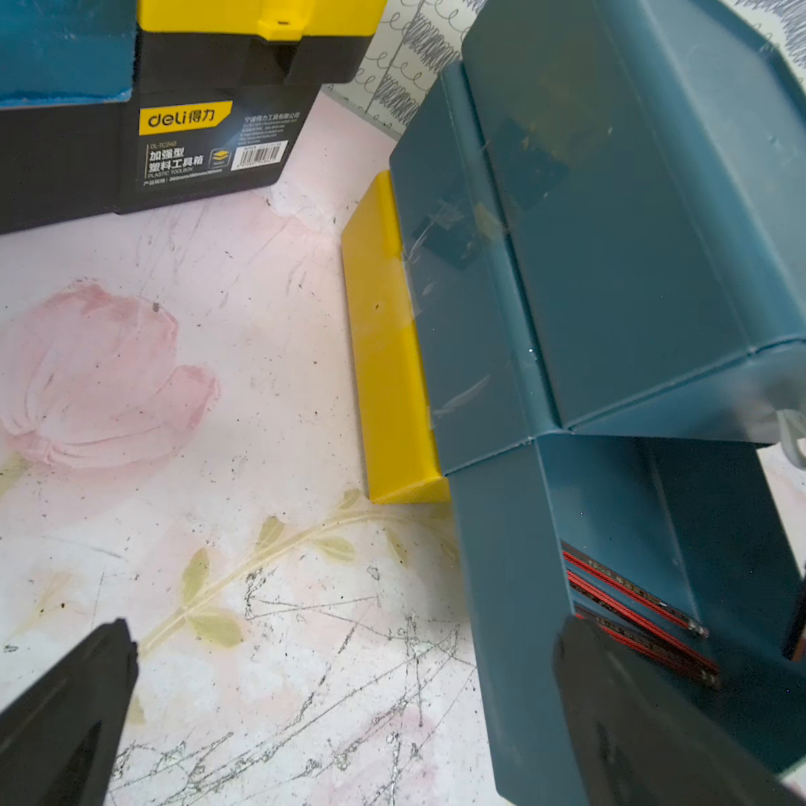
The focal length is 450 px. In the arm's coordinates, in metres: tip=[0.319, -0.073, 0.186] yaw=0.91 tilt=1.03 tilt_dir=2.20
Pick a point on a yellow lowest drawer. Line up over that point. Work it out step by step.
Yellow lowest drawer: pixel (401, 463)
Going straight down, the gripper lands at: (205, 652)
Gap right in the image ~ 0.086 m
Gap up in the image ~ 0.088 m
Image right, in the arm's axes = (cos(yaw), sin(yaw)) = (cos(0.91), sin(0.91)) = (0.614, 0.790)
Image up, in the arm's axes = (-sin(yaw), cos(yaw)) = (-0.790, 0.614)
Move = gap right * image right + gap up * image up = 0.086 * (0.614, 0.790) + 0.088 * (-0.790, 0.614) = (-0.017, 0.122) m
New position = tip + move = (0.319, -0.073) + (-0.017, 0.122) = (0.302, 0.049) m
Length of the move = sqrt((-0.017)**2 + 0.122**2) = 0.123 m
Lined up before the move (within 0.02 m)? 0.123 >= 0.02, so no
